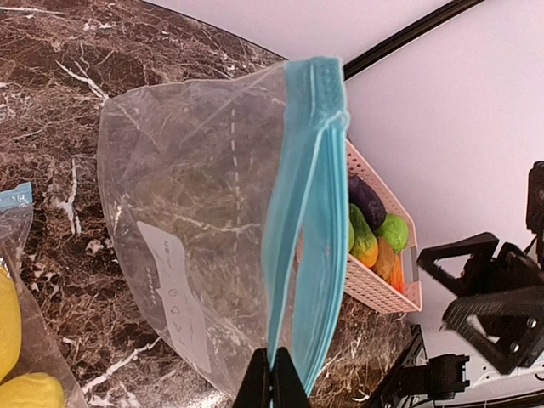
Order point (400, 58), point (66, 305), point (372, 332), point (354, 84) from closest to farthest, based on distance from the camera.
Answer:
point (66, 305), point (372, 332), point (400, 58), point (354, 84)

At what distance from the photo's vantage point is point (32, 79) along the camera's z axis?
0.682 feet

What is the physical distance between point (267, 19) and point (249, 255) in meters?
0.509

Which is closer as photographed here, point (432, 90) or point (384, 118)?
point (432, 90)

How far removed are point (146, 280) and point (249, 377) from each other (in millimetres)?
177

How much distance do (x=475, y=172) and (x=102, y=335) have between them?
29.28 inches

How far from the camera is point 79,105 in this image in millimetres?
242

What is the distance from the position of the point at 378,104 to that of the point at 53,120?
74.4 centimetres

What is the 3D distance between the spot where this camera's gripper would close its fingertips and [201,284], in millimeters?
145

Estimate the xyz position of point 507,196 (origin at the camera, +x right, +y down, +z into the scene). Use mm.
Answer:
(551, -19, 504)

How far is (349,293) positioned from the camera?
44.4 centimetres

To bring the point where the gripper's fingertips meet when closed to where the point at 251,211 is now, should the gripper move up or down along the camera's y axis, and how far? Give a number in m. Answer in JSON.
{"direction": "up", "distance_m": 0.049}

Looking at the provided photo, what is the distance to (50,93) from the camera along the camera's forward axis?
221 millimetres

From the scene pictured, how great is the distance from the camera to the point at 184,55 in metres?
0.378

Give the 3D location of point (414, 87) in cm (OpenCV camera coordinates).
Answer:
(38.9, -30.5, 64.9)

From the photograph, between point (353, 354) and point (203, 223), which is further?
point (353, 354)

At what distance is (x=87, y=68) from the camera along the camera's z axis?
0.850 ft

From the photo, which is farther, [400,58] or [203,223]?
[400,58]

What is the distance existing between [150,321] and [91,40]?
32.2 centimetres

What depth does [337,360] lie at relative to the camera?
381mm

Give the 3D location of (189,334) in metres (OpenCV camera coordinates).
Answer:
(-0.062, 0.106, 0.218)

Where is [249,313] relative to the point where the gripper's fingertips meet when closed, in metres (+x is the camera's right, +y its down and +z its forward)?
(-0.015, 0.034, 0.135)

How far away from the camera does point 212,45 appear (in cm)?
43.6

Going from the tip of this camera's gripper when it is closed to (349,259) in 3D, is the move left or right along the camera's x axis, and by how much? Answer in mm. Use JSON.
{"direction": "right", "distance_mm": 102}

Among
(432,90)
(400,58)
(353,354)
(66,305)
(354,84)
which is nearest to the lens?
(66,305)

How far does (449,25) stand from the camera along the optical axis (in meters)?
0.556

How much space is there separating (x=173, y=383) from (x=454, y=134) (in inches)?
28.81
